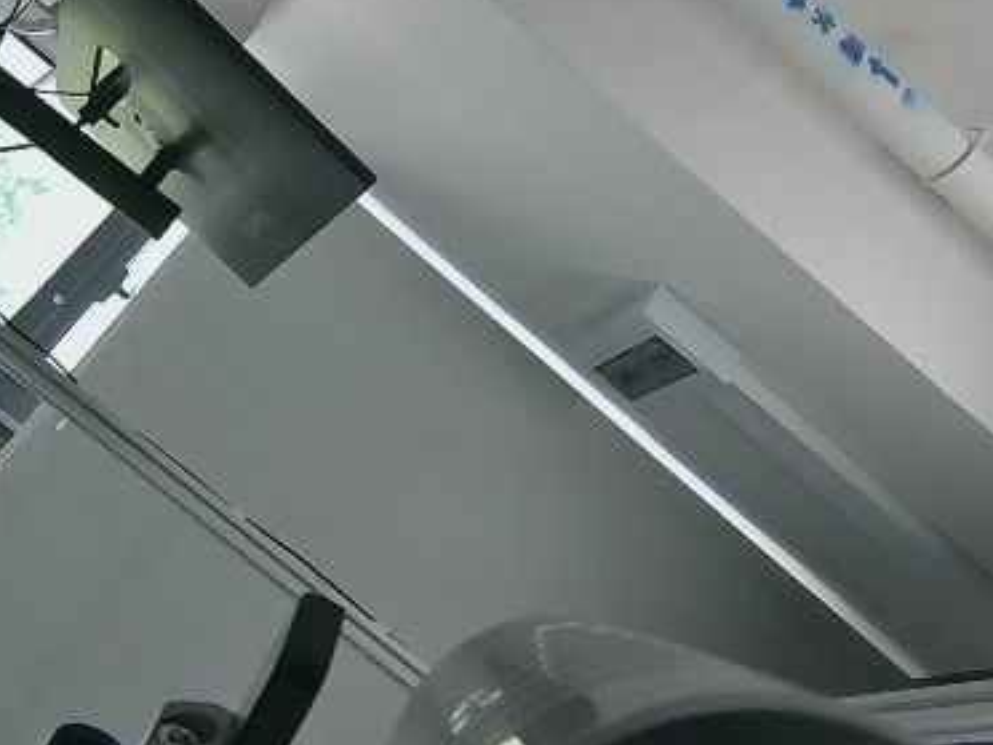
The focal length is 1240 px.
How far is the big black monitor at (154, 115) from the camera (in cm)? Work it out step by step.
Actual size ≈ 31.2 cm
Edge pixels: (60, 23), (292, 251)
Apparent size = √((292 − 60)² + (251 − 23)²) = 325 px
Distance = focal length × actual size ÷ apparent size = 1240 × 31.2 ÷ 325 = 119.0 cm
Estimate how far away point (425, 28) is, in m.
2.469
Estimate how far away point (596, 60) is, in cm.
236.2
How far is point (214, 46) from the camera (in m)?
0.985
